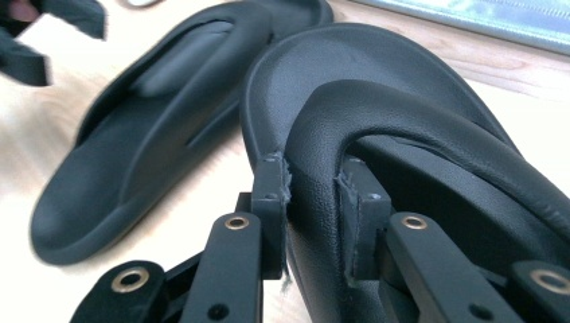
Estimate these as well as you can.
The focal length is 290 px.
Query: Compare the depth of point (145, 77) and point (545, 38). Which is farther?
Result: point (145, 77)
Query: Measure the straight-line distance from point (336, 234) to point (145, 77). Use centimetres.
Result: 21.1 cm
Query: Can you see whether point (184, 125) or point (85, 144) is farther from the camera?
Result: point (85, 144)
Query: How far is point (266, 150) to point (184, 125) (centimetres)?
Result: 8.1 cm
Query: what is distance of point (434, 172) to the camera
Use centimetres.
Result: 11.0 cm
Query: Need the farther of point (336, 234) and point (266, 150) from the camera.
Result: point (266, 150)
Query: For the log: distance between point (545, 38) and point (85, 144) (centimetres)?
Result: 33.0 cm
